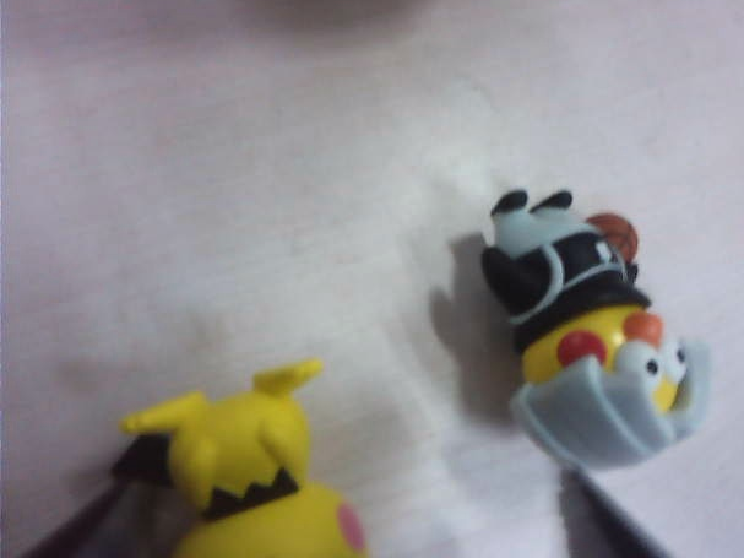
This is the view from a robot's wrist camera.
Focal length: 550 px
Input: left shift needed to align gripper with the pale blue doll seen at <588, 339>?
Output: No.
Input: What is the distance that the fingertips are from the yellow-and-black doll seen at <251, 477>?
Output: Approximately 1.8 cm.
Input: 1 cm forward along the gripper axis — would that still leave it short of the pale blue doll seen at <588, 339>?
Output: Yes.
